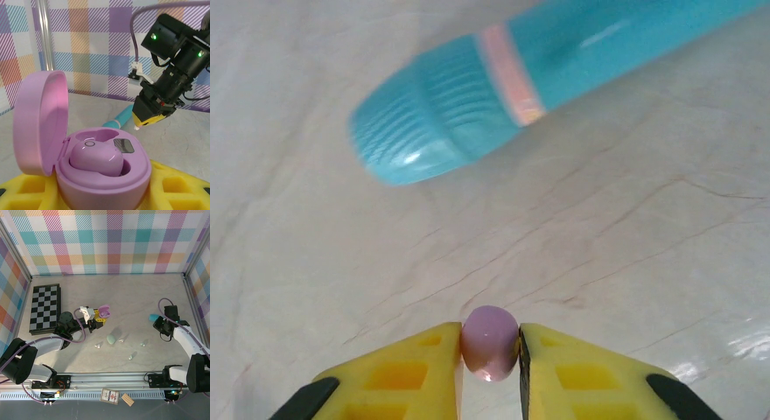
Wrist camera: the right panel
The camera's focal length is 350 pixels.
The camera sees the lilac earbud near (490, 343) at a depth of 8 cm.
